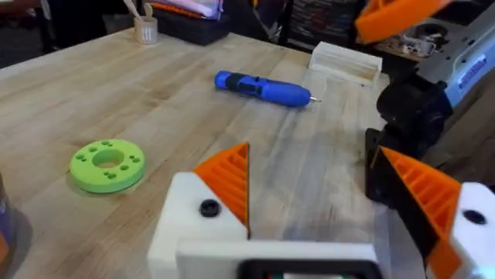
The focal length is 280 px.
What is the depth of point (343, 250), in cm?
9.6
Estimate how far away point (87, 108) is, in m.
0.501
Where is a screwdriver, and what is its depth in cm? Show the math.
Location: (263, 87)
Edges: (214, 79), (317, 100)
Size in the image = √((317 − 214)² + (100 − 79)²) = 105 px
Real size ≈ 24.1 cm
Distance = focal length × real size / size in the image = 280 × 24.1 / 105 = 64.3 cm
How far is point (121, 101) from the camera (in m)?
0.533
